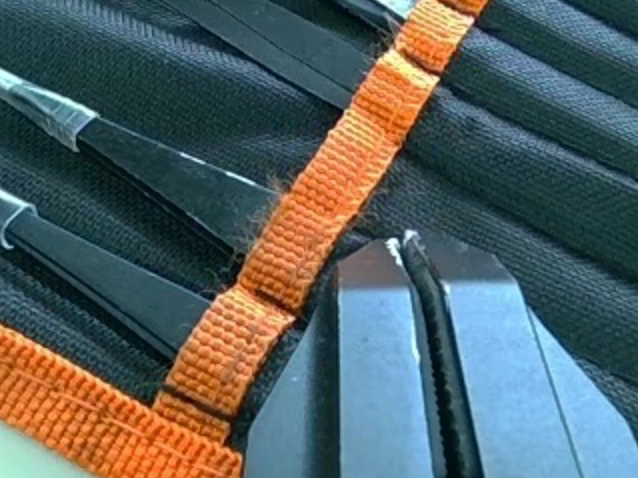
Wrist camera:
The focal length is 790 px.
the spot at (579, 205) depth (from camera) (cm)	11.7
the spot at (403, 353) depth (from camera) (cm)	6.9
the spot at (497, 41) depth (from camera) (cm)	12.6
